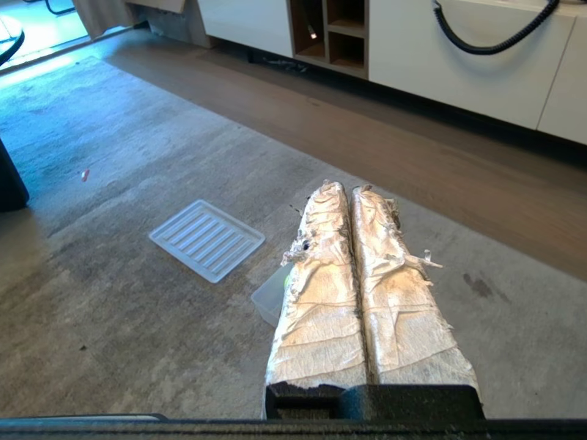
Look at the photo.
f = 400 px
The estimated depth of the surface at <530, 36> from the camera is 0.965 m.
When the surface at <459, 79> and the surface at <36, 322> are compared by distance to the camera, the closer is the surface at <36, 322>.
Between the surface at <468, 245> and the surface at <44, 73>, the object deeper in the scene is the surface at <44, 73>.
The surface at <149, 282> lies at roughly 0.956 m from the camera.
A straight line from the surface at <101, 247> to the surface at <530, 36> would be 1.240 m long.
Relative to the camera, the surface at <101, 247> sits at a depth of 1.061 m.
